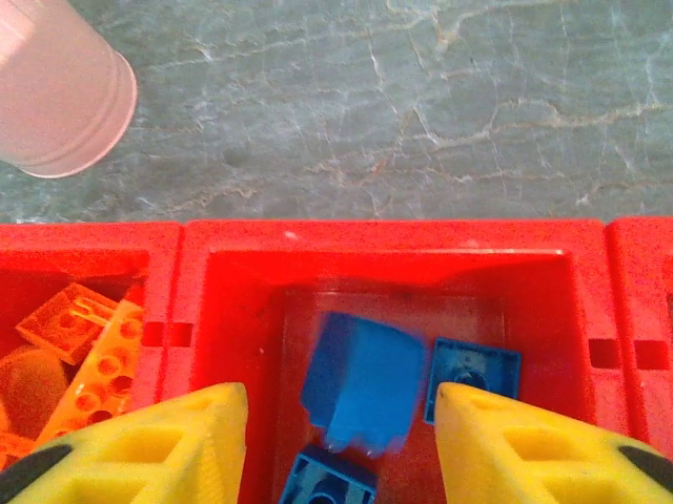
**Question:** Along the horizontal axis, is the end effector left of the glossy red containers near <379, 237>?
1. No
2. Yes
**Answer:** 2.

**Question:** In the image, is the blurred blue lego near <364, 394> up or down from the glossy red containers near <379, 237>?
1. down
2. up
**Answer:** 1.

